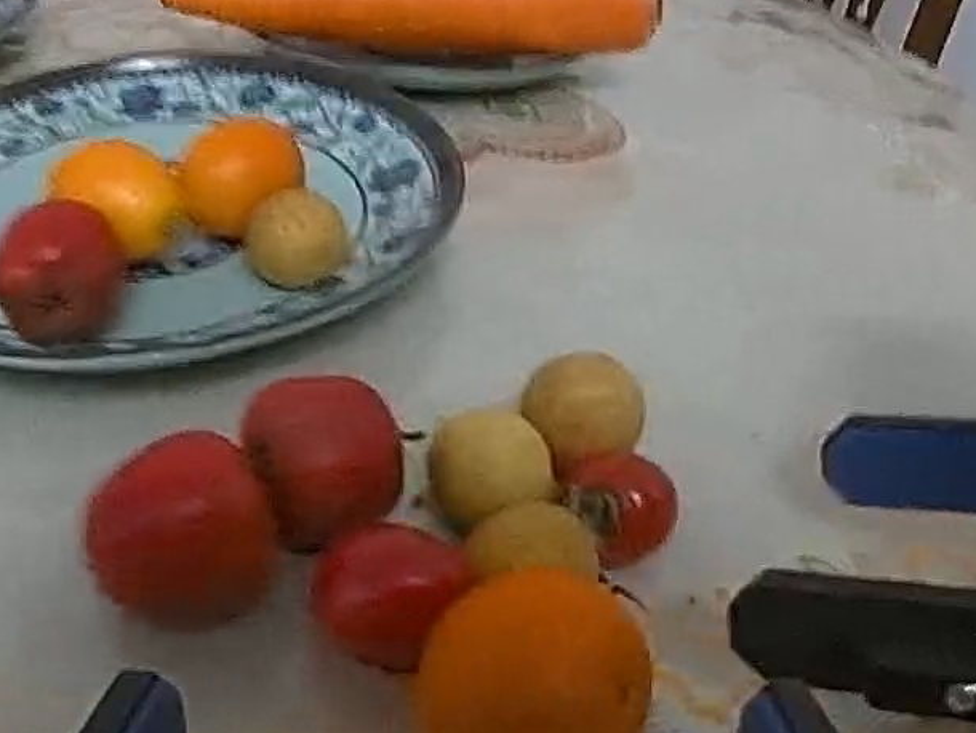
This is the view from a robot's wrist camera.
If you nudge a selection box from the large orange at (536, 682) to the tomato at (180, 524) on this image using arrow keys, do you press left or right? left
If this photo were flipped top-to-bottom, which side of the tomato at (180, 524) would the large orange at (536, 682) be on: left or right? right
